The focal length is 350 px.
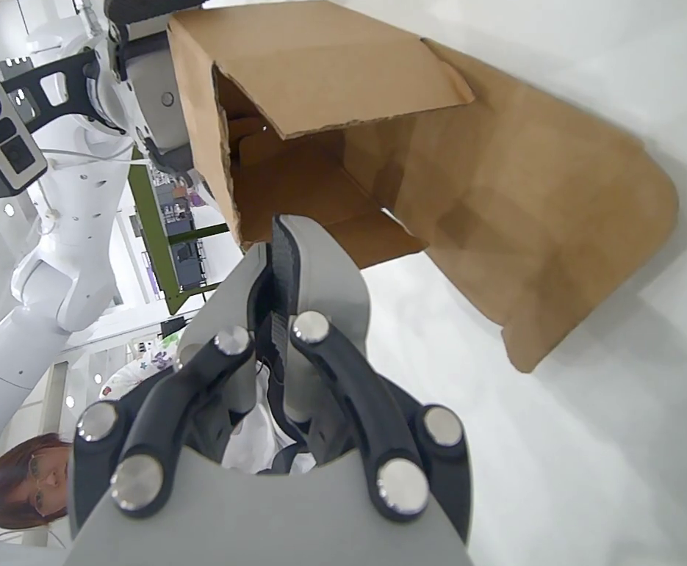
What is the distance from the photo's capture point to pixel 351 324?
9.2 centimetres

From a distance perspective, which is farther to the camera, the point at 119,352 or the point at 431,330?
the point at 119,352

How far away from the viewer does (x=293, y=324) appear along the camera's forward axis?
0.267 ft

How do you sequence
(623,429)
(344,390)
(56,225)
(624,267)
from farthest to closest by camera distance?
(56,225) → (623,429) → (624,267) → (344,390)

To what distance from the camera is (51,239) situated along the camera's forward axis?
345 millimetres

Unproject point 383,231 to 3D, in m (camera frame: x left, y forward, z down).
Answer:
(-0.016, 0.158, -0.023)

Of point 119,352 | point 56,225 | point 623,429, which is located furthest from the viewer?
point 119,352

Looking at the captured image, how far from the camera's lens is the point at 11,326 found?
0.39 metres

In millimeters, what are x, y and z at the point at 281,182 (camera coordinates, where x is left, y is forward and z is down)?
(31, 165, -50)

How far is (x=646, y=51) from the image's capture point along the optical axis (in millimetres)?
73

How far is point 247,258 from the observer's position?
111 mm

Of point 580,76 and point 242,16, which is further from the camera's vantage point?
point 242,16

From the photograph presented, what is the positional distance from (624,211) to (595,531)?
11.8cm

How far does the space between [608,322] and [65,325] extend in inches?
21.68

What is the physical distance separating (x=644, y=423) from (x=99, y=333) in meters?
6.18

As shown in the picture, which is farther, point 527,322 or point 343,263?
point 527,322

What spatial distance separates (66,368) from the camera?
15.340 ft

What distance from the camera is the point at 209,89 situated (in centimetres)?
10.7

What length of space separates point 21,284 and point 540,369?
56.2 centimetres

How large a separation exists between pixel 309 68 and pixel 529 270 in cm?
9.5

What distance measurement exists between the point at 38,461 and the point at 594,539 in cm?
97.8

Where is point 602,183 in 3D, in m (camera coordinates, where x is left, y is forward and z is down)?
(-0.064, 0.092, -0.025)

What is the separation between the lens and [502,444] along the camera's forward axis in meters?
0.17
